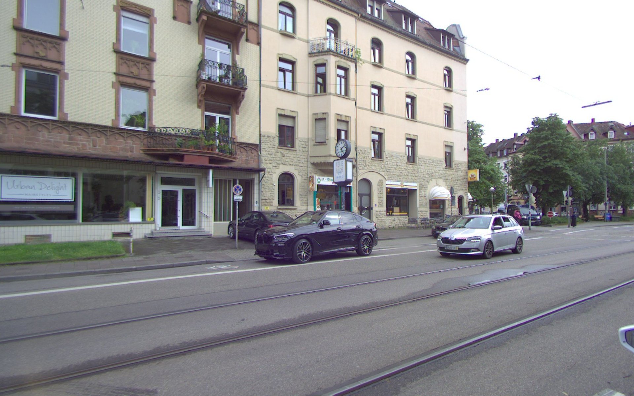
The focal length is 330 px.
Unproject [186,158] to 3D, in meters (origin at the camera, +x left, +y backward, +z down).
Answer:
(6.56, -16.00, -2.00)

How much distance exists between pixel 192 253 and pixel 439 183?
23.3 metres

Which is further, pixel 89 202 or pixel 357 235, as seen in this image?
pixel 89 202

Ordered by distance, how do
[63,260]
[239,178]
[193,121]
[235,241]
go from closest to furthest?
[63,260] → [235,241] → [193,121] → [239,178]

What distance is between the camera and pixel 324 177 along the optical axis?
21444mm

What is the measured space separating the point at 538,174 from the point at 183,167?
41.6m

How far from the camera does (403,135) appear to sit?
26.2 metres

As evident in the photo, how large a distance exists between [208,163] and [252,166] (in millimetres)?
2387

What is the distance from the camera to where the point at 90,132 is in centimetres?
1460

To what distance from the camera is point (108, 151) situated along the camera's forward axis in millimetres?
14962

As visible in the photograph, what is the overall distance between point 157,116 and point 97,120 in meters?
2.53

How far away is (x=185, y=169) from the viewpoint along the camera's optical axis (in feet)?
55.1

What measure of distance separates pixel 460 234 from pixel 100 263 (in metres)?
11.3

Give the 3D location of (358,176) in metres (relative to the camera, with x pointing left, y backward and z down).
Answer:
(-2.83, -23.47, -1.65)

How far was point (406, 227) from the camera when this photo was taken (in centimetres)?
2431

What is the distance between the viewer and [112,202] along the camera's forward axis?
763 inches

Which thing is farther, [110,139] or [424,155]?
[424,155]

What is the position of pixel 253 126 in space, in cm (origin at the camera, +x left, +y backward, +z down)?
(385, -1898, -417)

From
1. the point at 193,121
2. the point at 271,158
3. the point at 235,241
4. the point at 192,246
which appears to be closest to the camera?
the point at 192,246

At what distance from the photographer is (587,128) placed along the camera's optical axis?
69399 mm

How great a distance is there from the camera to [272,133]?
1963cm

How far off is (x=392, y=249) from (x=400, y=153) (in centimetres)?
1414

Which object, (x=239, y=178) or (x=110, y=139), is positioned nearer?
(x=110, y=139)
